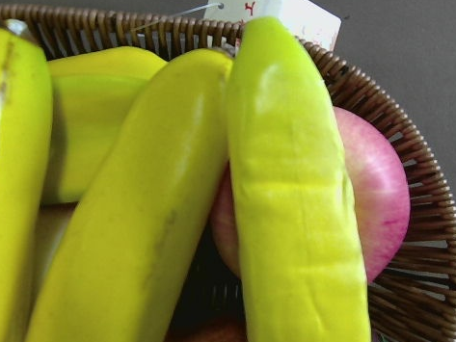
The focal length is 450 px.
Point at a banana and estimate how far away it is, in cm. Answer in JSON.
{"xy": [117, 275], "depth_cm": 13.1}
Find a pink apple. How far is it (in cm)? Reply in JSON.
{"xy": [374, 164], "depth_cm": 16.1}
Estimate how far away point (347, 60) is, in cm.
24.3
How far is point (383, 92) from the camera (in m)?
0.20
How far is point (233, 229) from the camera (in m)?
0.15
